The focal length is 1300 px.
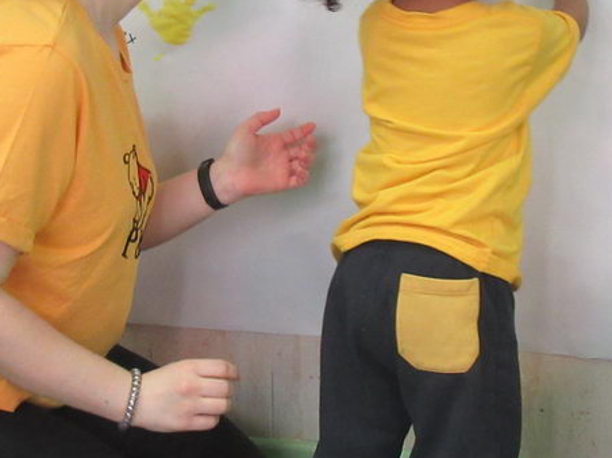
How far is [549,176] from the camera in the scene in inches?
61.8

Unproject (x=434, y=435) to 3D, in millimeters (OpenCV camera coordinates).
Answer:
(135, 216, 1380)

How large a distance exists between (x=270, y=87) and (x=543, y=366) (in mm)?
495

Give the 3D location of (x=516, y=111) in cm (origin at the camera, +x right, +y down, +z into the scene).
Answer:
(22, -12, 136)

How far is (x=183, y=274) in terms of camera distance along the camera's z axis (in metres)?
1.76

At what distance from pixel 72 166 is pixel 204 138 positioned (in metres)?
0.35

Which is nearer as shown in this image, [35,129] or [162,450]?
[35,129]

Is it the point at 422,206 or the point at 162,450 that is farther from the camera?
the point at 162,450

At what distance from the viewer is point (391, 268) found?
136 cm

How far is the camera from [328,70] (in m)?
1.62

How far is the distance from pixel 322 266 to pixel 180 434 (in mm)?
276

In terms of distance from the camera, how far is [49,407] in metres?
1.53

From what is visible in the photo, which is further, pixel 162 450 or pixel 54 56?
pixel 162 450

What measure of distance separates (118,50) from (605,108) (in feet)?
1.92

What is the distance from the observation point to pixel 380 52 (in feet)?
4.57

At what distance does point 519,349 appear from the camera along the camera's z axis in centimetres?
165

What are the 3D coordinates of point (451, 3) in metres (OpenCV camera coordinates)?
(0.15, -0.24, 1.35)

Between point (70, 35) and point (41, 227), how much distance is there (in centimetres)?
20

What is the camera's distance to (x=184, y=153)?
171 centimetres

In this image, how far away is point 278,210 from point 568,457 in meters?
0.49

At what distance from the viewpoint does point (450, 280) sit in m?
1.34
